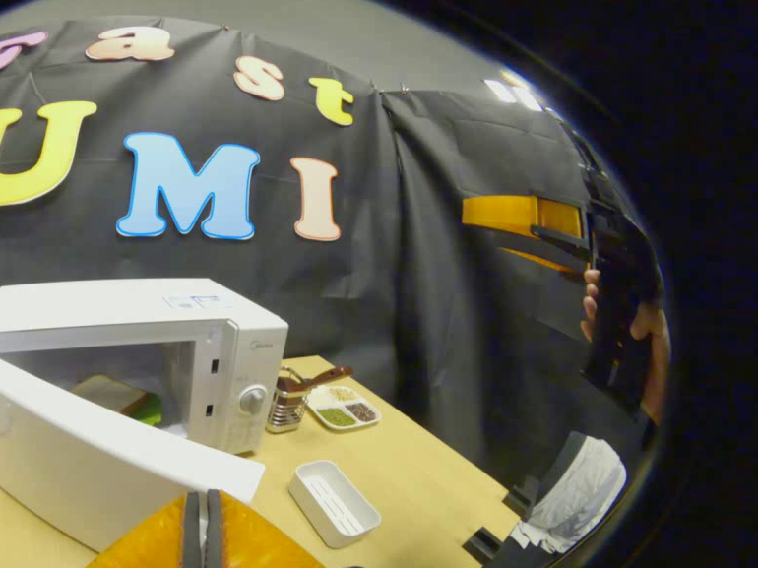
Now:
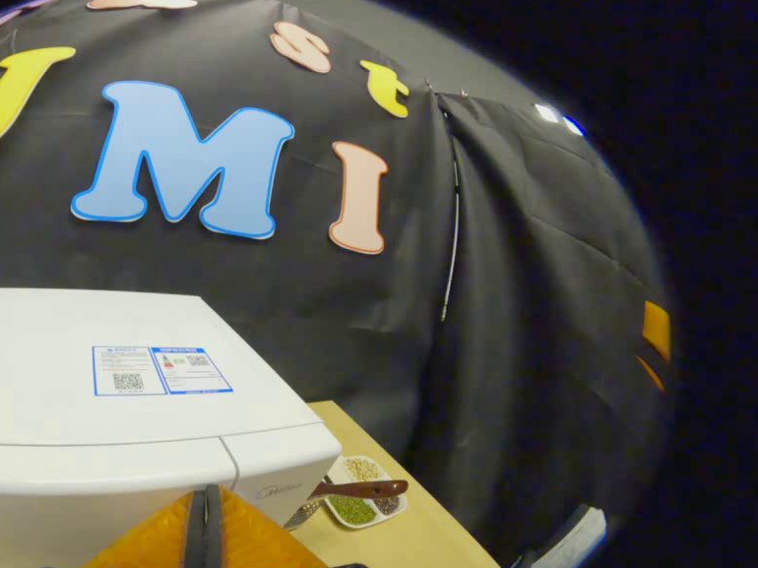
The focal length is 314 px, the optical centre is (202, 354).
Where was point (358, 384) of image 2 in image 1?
[339, 341]
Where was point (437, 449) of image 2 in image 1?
[420, 392]
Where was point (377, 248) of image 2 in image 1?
[334, 235]
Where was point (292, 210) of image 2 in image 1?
[266, 214]
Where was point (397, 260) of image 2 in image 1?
[354, 242]
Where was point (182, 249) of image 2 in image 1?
[193, 251]
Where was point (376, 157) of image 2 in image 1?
[326, 164]
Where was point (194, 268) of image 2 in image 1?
[203, 263]
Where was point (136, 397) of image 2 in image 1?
[192, 309]
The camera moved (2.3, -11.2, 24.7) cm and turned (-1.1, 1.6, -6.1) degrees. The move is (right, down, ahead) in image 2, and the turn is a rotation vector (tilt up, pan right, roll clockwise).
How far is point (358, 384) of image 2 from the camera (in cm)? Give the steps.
Match in image 1: (339, 341)
Lens distortion: too large to triangulate
Depth by eye ≈ 76.2 cm
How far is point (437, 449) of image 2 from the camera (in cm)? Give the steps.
Match in image 1: (420, 392)
Lens distortion: too large to triangulate
Depth by eye ≈ 71.6 cm
